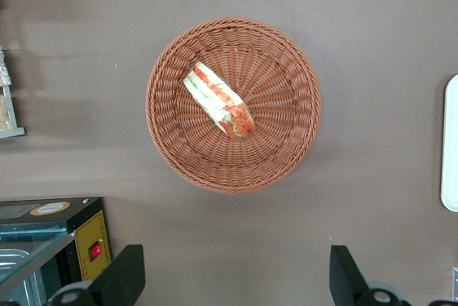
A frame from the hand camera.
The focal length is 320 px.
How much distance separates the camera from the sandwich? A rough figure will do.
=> 18 inches
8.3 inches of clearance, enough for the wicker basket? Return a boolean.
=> false
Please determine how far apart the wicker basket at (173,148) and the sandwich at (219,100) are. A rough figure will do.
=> 6 inches
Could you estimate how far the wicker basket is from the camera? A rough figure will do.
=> 22 inches
